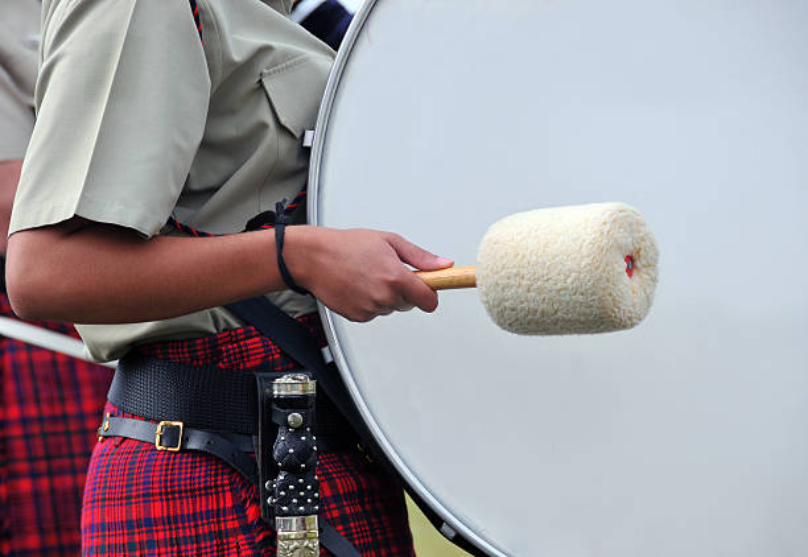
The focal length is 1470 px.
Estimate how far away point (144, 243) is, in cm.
123.4
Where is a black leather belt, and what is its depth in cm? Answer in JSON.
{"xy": [203, 409], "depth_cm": 135.0}
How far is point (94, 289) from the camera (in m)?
1.21
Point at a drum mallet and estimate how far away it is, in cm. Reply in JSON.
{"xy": [563, 269], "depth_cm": 112.7}
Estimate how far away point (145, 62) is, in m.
1.23
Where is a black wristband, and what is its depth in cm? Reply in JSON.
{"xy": [280, 250], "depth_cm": 125.9}
